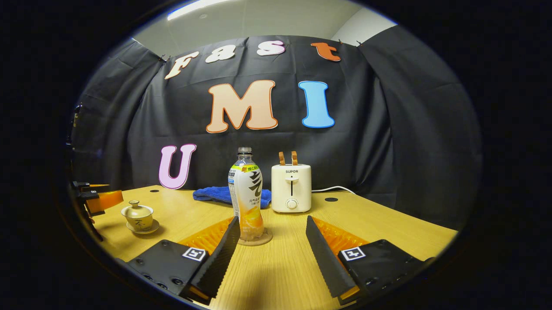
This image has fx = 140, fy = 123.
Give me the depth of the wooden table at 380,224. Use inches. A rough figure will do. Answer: The estimated depth of the wooden table at 380,224 from the camera is 9 in.
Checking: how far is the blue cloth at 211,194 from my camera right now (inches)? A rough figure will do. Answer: In camera coordinates, the blue cloth at 211,194 has a depth of 18 in.
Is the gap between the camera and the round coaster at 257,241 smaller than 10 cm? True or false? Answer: false
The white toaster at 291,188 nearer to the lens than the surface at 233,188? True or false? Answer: false
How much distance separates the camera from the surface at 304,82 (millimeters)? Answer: Measured from the camera, the surface at 304,82 is 633 mm away.
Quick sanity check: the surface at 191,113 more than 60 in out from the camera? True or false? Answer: false
